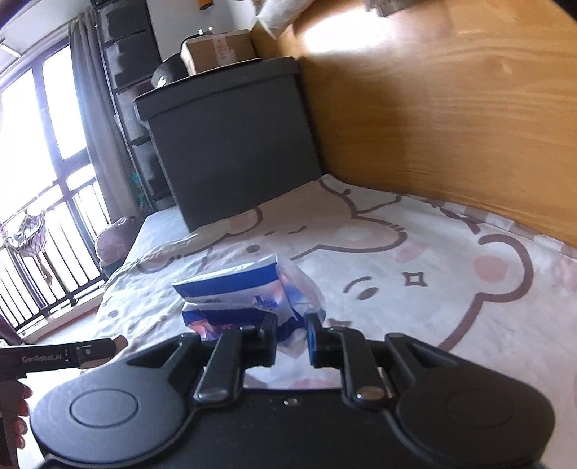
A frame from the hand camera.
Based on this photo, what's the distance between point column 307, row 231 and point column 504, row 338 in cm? 34.8 centimetres
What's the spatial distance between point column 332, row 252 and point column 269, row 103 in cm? 37.9 centimetres
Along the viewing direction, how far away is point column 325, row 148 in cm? 59.6 centimetres
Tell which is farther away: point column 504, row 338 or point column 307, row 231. point column 307, row 231
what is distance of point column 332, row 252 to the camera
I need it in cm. 37.3 centimetres
